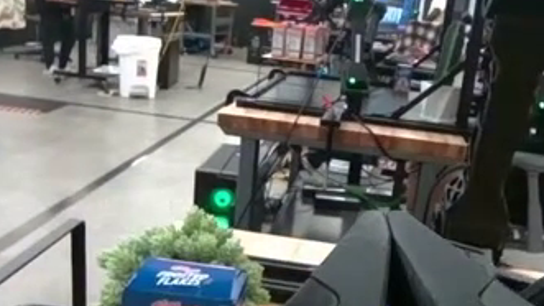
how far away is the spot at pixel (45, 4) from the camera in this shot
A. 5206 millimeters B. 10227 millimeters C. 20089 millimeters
A. 5206 millimeters
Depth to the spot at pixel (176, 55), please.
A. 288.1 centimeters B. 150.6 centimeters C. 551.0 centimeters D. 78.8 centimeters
C. 551.0 centimeters
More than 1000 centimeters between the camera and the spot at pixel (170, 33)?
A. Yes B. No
B. No
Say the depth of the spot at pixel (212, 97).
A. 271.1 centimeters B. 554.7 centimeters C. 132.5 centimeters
B. 554.7 centimeters
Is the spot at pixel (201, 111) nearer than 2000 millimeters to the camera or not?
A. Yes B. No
B. No
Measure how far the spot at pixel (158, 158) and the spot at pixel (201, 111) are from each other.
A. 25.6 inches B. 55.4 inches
B. 55.4 inches
